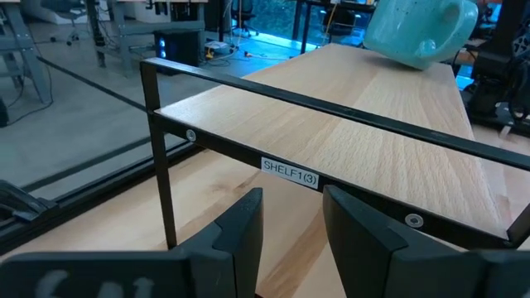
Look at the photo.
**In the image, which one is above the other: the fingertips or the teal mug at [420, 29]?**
The teal mug at [420, 29]

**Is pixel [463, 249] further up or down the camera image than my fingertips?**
Down

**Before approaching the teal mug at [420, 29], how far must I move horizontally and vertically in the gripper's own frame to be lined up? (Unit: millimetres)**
Right: 164 mm, up: 83 mm

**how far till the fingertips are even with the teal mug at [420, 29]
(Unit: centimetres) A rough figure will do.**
24 cm

